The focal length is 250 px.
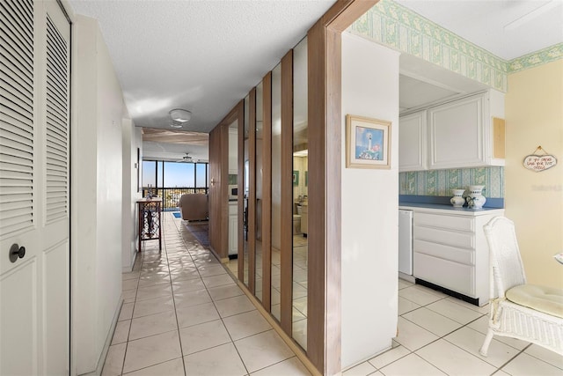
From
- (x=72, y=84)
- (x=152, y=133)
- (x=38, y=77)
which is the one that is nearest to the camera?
(x=38, y=77)

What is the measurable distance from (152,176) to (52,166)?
35.1ft

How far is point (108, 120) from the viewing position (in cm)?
190

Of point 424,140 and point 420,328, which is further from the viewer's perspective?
point 424,140

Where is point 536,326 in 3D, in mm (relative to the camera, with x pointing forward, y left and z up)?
(1570, -1624, -881)

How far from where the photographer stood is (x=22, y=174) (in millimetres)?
1004

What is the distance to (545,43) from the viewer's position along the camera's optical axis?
8.00 feet

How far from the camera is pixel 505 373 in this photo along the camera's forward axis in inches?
62.7

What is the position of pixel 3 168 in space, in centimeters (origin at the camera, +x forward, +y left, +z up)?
(86, 97, 7)

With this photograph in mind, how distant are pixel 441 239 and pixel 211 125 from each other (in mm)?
3685

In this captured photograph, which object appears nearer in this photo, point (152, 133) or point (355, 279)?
point (355, 279)

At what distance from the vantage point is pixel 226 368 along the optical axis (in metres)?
1.64

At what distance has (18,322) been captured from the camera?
0.94 metres

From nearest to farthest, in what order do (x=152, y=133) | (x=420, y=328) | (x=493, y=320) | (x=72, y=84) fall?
(x=72, y=84)
(x=493, y=320)
(x=420, y=328)
(x=152, y=133)

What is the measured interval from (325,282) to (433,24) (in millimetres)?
2284

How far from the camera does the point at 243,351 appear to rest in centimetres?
181

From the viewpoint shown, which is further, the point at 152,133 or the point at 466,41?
the point at 152,133

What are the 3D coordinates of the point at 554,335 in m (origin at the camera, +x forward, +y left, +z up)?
(1.50, -1.66, -0.89)

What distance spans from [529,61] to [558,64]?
253 millimetres

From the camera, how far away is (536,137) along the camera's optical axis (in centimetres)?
260

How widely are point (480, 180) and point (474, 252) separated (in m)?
1.06

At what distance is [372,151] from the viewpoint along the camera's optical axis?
1.69 meters

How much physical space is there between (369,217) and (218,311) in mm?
1735
